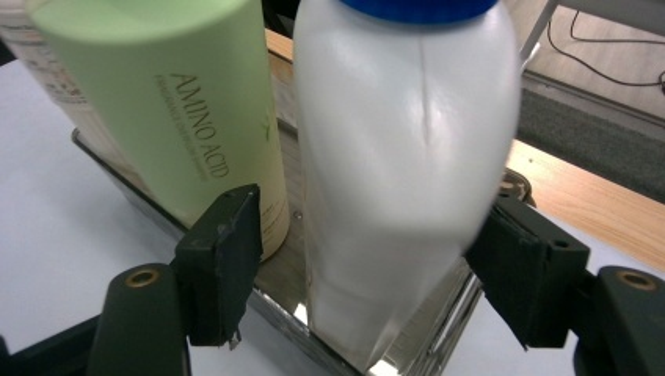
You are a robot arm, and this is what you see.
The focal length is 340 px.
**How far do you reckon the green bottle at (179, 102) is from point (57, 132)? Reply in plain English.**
approx 294 millimetres

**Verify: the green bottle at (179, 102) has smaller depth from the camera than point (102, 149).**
Yes

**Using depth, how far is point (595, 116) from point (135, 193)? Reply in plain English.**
It comes to 1581 millimetres.

